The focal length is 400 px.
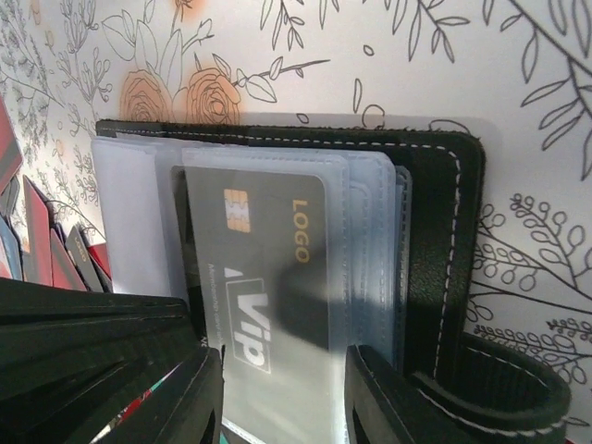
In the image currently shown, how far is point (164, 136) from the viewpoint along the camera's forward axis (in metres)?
0.134

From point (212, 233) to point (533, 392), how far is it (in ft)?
0.275

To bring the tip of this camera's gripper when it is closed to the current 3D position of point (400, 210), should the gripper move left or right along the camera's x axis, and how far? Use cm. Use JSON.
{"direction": "right", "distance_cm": 2.3}

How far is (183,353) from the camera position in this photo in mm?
124

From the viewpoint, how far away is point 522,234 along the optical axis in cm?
7.2

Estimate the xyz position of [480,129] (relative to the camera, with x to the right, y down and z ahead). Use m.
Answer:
(0.033, -0.017, 0.073)

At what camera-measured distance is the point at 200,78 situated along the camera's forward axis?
121 millimetres

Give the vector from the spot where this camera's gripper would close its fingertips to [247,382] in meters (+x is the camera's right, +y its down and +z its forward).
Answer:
(-0.013, 0.015, 0.026)

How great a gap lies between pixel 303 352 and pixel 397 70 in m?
0.070

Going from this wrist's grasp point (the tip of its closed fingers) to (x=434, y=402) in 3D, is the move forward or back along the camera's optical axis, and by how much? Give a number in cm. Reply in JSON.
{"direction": "back", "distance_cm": 1.7}

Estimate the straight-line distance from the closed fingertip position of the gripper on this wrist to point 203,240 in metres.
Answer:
0.045

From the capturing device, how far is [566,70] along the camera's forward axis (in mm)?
63

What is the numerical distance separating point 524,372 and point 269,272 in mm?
59

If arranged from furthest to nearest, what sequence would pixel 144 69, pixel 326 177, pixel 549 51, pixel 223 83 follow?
pixel 144 69, pixel 223 83, pixel 326 177, pixel 549 51

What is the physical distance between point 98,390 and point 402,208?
0.350 ft

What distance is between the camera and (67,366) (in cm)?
10.0

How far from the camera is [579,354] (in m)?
0.071

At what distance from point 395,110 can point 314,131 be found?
0.020 metres

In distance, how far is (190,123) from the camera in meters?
0.125

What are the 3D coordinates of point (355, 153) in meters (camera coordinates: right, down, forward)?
(0.012, -0.014, 0.082)

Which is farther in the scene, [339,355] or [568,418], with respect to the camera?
[339,355]

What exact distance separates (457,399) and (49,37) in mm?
224

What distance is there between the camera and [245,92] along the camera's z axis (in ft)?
0.360

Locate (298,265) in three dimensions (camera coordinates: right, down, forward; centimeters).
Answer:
(0.0, 1.1, 9.5)

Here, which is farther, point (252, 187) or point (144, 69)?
point (144, 69)

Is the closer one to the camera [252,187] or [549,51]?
[549,51]

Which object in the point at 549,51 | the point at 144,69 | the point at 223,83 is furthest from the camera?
the point at 144,69
